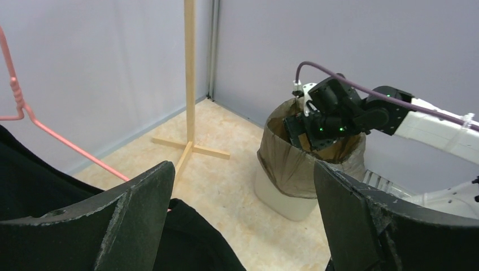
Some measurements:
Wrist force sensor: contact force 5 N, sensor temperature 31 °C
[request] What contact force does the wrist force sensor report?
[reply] 5 N
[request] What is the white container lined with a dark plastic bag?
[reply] A trash bin
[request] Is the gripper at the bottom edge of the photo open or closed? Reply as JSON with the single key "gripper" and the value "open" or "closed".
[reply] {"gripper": "open"}
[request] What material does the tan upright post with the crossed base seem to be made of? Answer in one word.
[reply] Wood
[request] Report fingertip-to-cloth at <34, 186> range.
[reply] 25.9 cm
